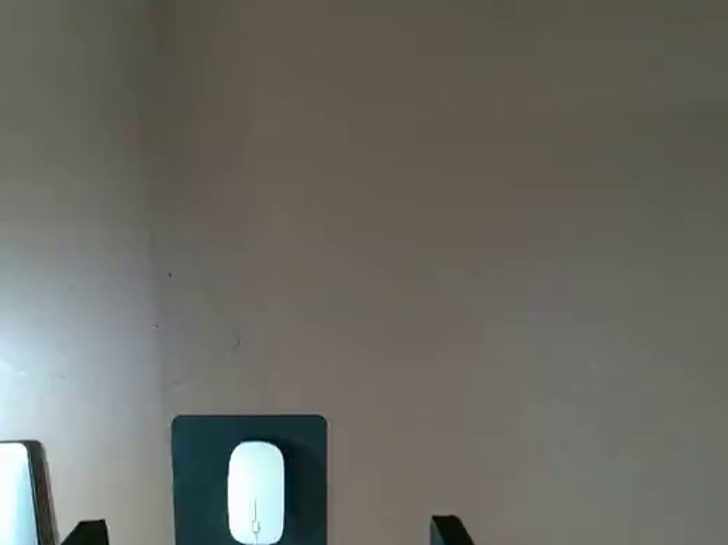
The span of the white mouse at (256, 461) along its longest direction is 110 mm.
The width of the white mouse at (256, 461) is 57 mm.
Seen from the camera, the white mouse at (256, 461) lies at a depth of 556 mm.
